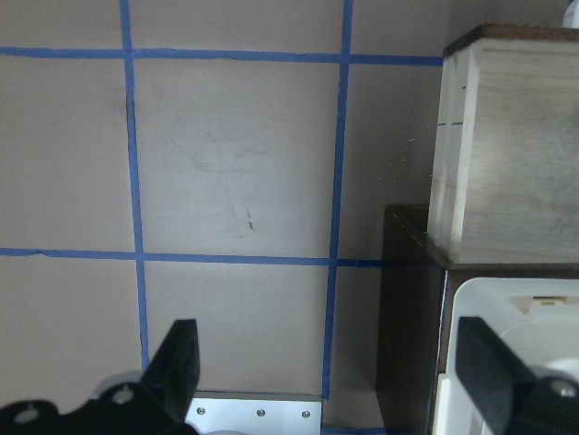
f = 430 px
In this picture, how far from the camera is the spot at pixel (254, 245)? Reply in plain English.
It's roughly 52.8 centimeters from the lens.
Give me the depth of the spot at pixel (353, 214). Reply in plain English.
I'd estimate 51.6 centimeters.
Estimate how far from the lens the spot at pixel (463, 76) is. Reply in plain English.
32.7 centimeters or so.
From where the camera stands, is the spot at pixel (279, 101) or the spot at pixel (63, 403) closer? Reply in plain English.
The spot at pixel (279, 101) is nearer the lens.
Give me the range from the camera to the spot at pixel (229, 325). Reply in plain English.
Around 55.6 centimeters.
